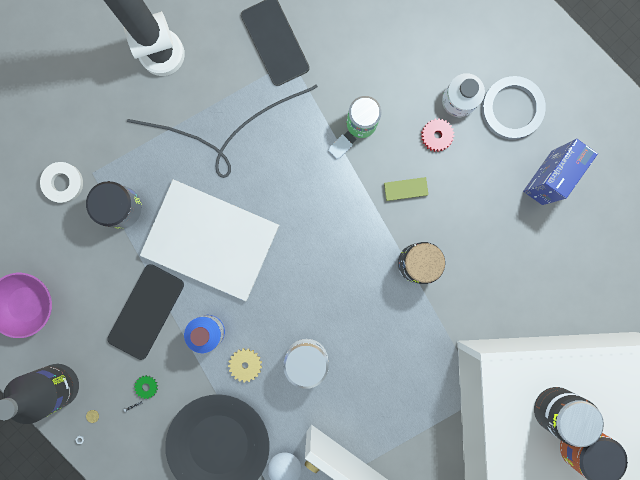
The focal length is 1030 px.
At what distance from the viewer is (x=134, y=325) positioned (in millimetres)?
1777

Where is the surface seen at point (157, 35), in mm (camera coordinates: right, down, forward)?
(-254, -320, 1612)

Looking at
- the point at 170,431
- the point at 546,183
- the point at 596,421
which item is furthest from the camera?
the point at 170,431

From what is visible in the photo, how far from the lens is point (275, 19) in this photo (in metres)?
1.791

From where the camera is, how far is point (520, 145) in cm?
179.5

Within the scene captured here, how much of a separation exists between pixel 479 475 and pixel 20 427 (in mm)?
1328

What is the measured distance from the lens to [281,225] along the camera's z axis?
179.0 centimetres

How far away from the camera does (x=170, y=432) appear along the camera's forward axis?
5.770 feet

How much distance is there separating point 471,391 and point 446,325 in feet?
0.395

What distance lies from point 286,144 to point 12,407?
64.0 cm

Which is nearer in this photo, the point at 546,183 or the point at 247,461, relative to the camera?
the point at 546,183

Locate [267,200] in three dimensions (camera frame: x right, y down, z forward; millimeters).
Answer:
(-91, -69, 1791)

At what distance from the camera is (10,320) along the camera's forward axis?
1.777m

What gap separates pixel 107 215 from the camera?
1.680m

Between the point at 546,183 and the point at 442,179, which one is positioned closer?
the point at 546,183

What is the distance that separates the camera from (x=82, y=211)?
1791 millimetres

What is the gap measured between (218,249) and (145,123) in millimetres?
254
